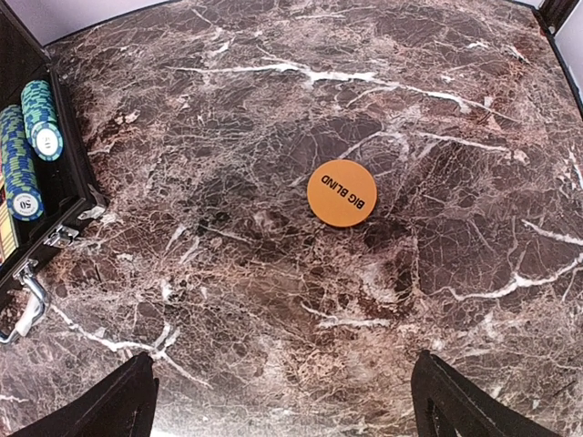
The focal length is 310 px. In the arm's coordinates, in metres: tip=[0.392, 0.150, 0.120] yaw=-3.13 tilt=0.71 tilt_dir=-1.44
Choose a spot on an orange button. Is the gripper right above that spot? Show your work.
Orange button: pixel (341, 187)
Spot straight below the gripper: (301, 338)
Gap right in the picture ≈ 0.029 m
Gap up in the picture ≈ 0.103 m
Picture right, in the arm's axes = (cos(yaw), sin(yaw)) = (cos(-3.13), sin(-3.13)) = (-1.000, -0.012)
Picture up, in the arm's axes = (-sin(yaw), cos(yaw)) = (0.012, -1.000)
Move = gap right × picture right + gap up × picture up = 0.029 × (-1.000, -0.012) + 0.103 × (0.012, -1.000) = (-0.028, -0.103) m
New position = tip + move = (0.392, 0.150) + (-0.028, -0.103) = (0.364, 0.047) m
Length of the move = √((-0.028)² + (-0.103)²) = 0.107 m
Lined up (within 0.02 m)? 0.107 ≥ 0.02, so no
